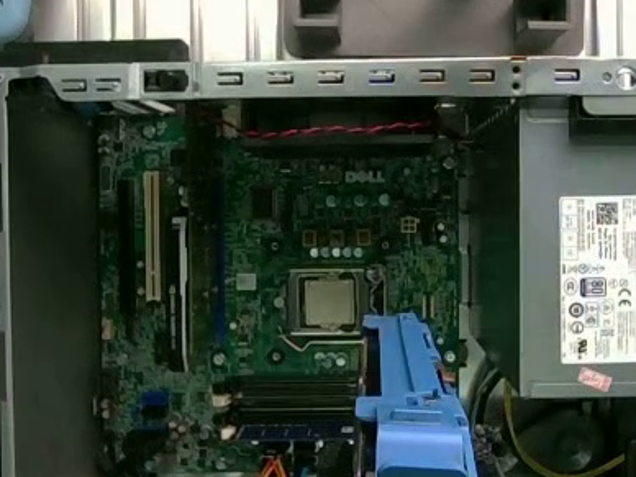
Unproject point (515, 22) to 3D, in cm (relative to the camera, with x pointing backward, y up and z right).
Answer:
(-43.0, 14.8, 13.5)

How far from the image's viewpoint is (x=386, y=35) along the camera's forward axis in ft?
1.44

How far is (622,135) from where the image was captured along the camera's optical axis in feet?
0.93

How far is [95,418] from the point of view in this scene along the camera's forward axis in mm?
446

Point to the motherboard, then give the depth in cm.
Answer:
(313, 290), 43.9 cm

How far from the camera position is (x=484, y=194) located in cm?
39.0

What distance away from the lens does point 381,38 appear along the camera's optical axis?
17.29 inches

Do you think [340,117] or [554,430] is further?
[554,430]

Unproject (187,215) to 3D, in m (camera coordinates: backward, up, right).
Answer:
(-0.379, 0.013, -0.074)

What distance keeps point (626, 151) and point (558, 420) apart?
0.23 m

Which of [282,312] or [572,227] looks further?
[282,312]

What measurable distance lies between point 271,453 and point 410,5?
0.32m

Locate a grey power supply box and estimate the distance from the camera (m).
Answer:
[599, 259], 0.290 m

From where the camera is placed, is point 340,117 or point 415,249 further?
point 415,249

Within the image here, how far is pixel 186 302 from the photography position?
37.6 centimetres

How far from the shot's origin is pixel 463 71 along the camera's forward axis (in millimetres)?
276

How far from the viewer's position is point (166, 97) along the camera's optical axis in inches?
11.28

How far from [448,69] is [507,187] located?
76 millimetres
